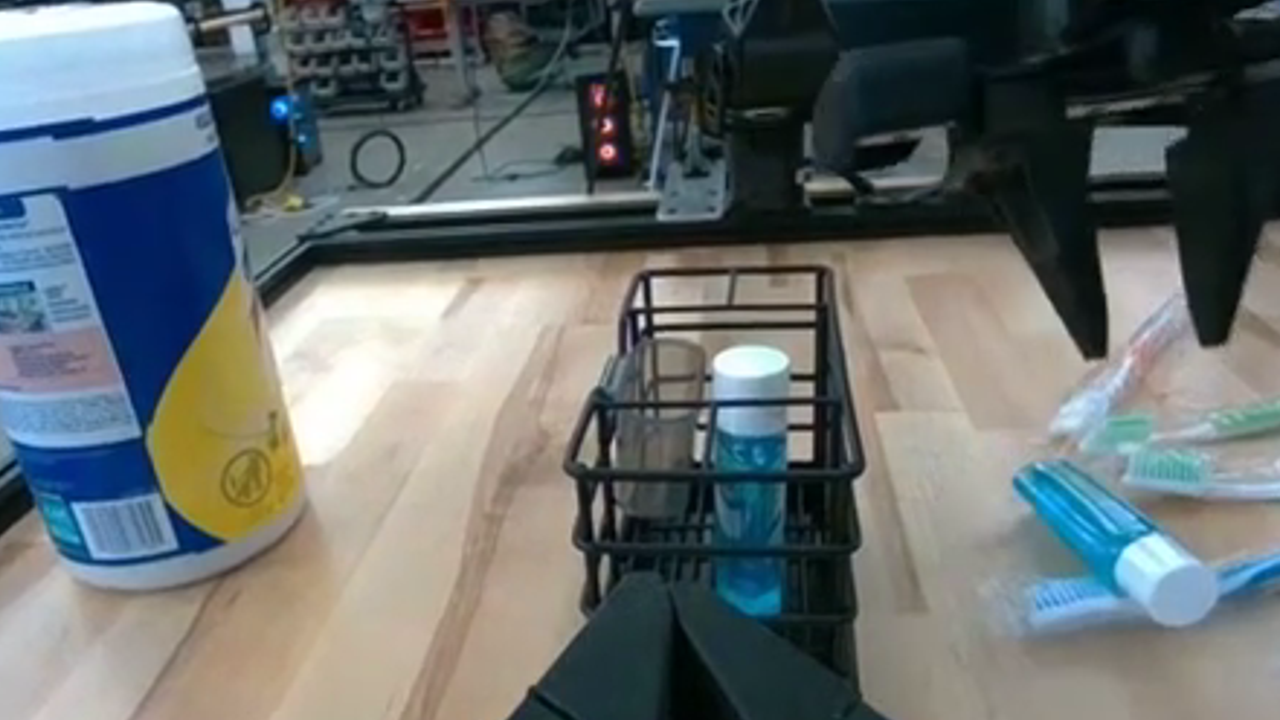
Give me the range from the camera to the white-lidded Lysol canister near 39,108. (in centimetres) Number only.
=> 30.5
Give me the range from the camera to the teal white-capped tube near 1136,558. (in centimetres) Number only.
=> 31.5
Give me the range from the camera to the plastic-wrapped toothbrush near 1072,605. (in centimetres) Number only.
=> 33.5
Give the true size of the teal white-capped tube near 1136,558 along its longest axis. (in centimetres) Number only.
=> 8.7
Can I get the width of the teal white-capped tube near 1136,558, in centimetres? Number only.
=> 2.5
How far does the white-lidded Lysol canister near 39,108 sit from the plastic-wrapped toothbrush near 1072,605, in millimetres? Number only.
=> 393
